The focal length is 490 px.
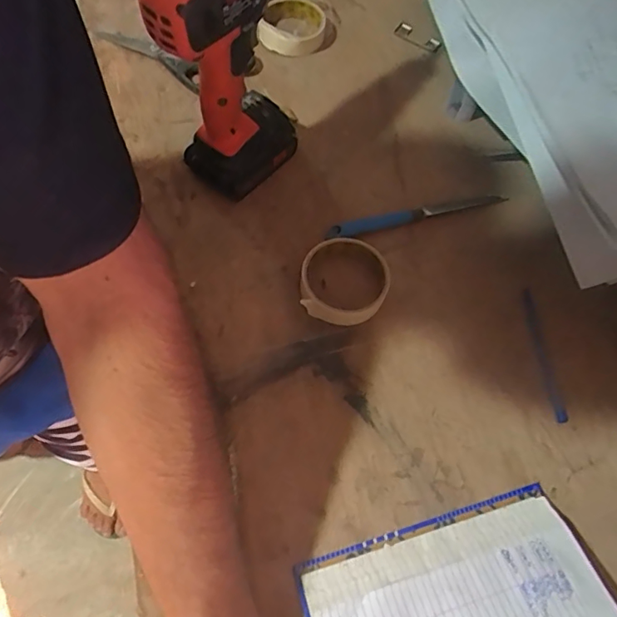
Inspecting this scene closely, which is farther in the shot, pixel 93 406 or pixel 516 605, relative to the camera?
pixel 516 605

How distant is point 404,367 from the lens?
1.498 ft

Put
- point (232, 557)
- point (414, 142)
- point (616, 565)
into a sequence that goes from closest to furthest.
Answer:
point (232, 557) < point (616, 565) < point (414, 142)

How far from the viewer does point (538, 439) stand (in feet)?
1.411

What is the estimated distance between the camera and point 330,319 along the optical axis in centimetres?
46.1

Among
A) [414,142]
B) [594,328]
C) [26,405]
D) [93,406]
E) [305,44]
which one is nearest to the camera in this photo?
[93,406]

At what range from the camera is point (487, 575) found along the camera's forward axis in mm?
362

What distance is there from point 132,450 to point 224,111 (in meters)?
0.316

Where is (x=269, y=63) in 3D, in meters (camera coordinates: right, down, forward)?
(-0.051, -0.317, 0.634)

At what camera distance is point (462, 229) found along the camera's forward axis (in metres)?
0.526

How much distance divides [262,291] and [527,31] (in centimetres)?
34.0

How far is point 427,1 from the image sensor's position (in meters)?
0.612

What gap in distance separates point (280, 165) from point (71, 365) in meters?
0.354

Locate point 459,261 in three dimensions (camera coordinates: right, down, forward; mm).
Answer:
(157, -49, 509)

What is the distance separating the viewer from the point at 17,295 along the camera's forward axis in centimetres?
38.0

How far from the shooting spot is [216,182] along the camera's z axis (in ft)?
1.734

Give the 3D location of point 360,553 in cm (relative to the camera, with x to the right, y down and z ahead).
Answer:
(4.0, 19.0, 38.0)

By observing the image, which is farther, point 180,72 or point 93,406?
point 180,72

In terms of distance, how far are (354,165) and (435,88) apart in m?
0.169

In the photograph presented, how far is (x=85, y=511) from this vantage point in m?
1.113

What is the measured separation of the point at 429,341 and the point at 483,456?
0.376 feet

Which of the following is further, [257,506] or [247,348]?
[247,348]

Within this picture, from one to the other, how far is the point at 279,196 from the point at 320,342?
0.579 feet
